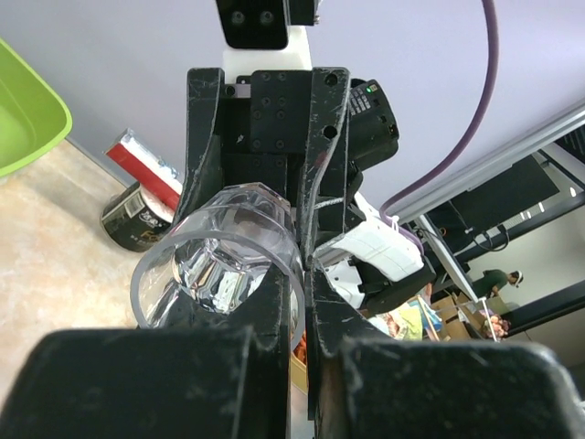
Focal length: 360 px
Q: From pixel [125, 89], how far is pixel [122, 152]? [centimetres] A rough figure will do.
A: 19 cm.
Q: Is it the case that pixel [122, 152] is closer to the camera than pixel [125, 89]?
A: Yes.
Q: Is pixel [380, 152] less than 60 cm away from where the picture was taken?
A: Yes.
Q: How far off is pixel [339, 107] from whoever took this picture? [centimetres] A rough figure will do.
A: 20 cm.
